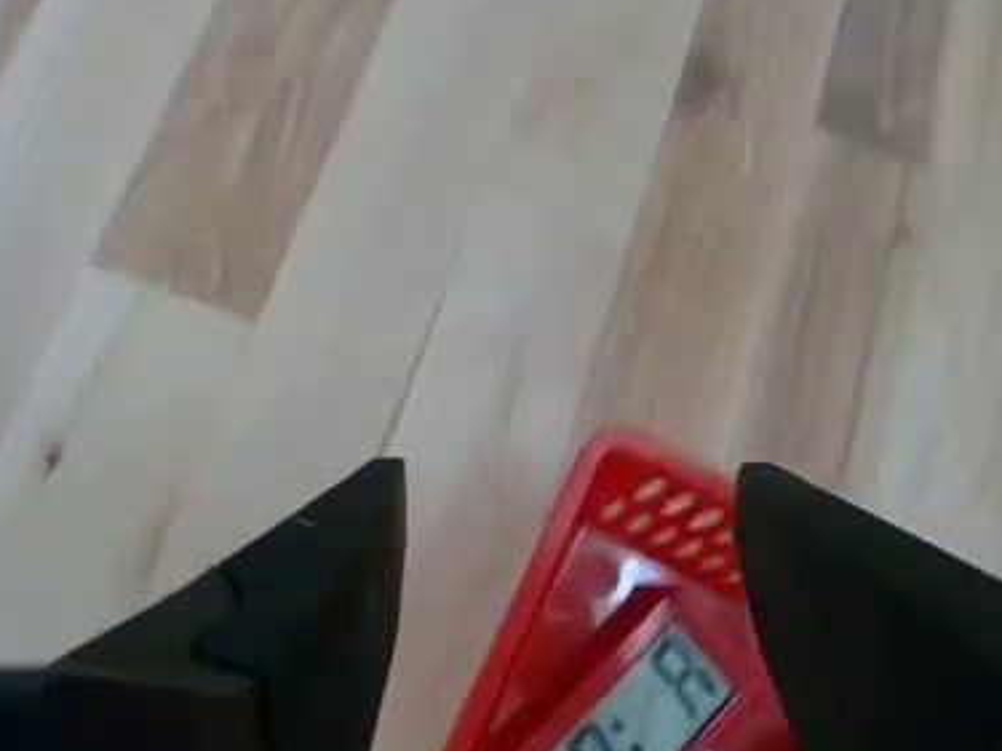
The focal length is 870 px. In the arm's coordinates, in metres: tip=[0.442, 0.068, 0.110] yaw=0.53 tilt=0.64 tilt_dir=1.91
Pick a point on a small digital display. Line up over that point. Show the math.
Small digital display: at (637, 733)
Going straight down, the gripper lands at: (469, 545)
Offset right in the image ~ 0.039 m
Offset up in the image ~ -0.044 m
Image right, in the arm's axes = (cos(yaw), sin(yaw)) = (cos(0.53), sin(0.53)) = (0.863, 0.506)
Image up, in the arm's axes = (-sin(yaw), cos(yaw)) = (-0.506, 0.863)
Move = offset right * image right + offset up * image up = 0.039 * (0.863, 0.506) + (-0.044) * (-0.506, 0.863) = (0.056, -0.018) m
Goal = tip + move = (0.442, 0.068) + (0.056, -0.018) = (0.498, 0.050) m
Distance to move = sqrt(0.056**2 + (-0.018)**2) = 0.059 m
Lined up already (within 0.02 m)? 0.059 >= 0.02, so no
